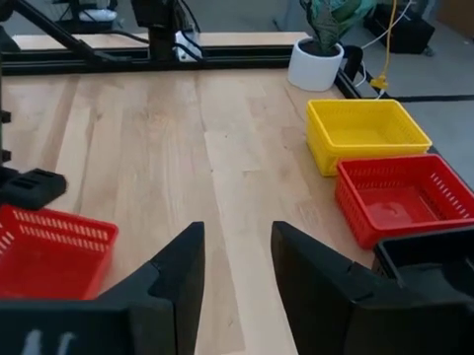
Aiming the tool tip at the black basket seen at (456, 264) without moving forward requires 293 millimetres right and 176 millimetres down.
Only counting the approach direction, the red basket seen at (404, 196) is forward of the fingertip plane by 328 millimetres.
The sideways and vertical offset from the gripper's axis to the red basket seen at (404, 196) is 275 millimetres right and 129 millimetres down.
